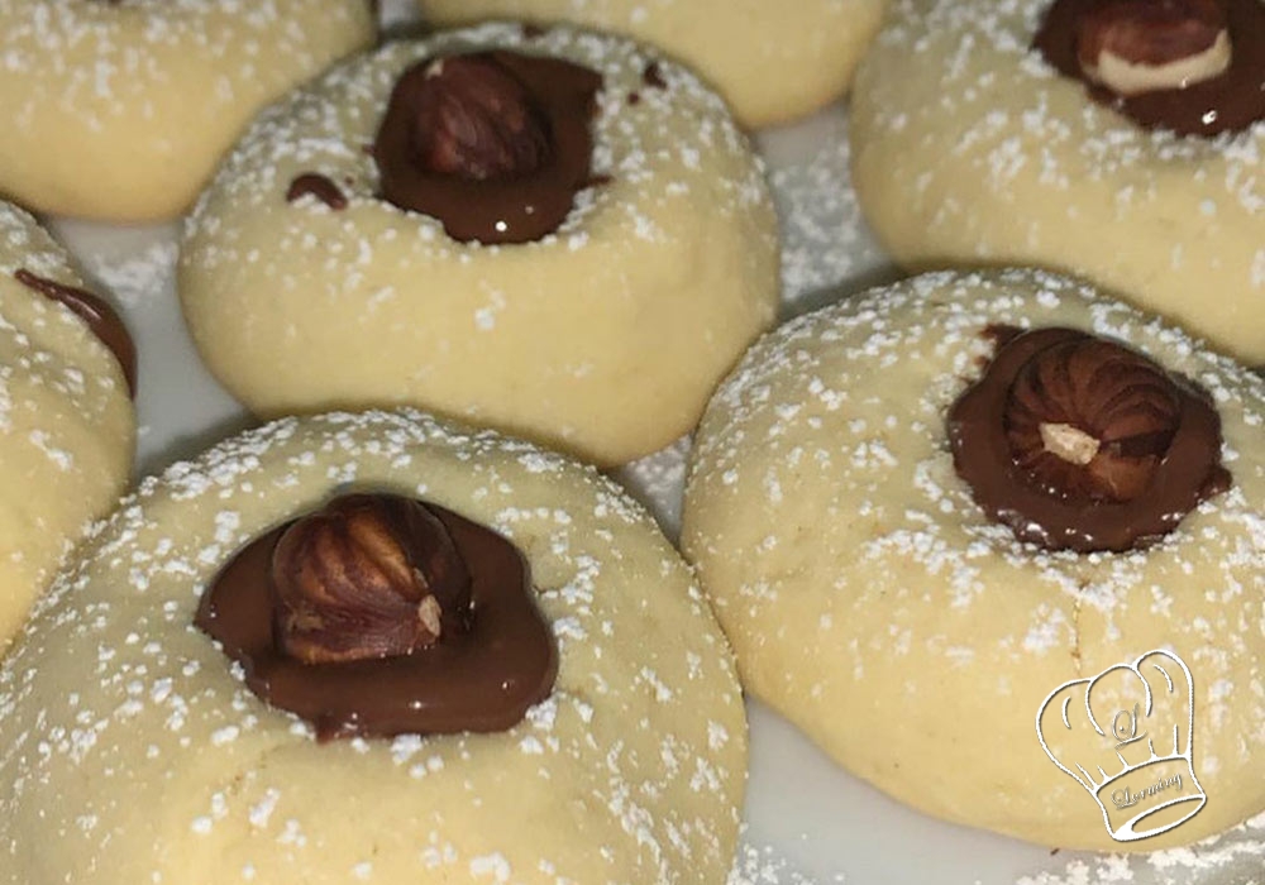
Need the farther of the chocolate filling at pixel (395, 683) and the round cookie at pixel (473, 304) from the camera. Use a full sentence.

For the chocolate filling at pixel (395, 683) versus the round cookie at pixel (473, 304), the deeper object is the round cookie.

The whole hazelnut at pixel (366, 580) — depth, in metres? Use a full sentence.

The whole hazelnut at pixel (366, 580) is at a depth of 0.158 metres.

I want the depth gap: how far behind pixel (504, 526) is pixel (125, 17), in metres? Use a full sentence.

Pixel (125, 17) is more remote from the camera than pixel (504, 526) by 0.033 metres.

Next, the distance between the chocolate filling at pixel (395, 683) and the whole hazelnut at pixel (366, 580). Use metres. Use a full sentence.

The chocolate filling at pixel (395, 683) and the whole hazelnut at pixel (366, 580) sit about 0.007 metres from each other.

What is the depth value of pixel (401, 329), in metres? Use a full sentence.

Measured from the camera, pixel (401, 329) is 0.190 metres away.

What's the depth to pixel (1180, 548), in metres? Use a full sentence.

In camera coordinates, pixel (1180, 548) has a depth of 0.173 metres.

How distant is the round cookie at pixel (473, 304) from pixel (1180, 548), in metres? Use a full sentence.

The distance from pixel (1180, 548) to the round cookie at pixel (473, 304) is 0.060 metres.

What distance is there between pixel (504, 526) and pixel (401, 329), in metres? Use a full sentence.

The segment joining pixel (504, 526) and pixel (401, 329) has a length of 0.024 metres.

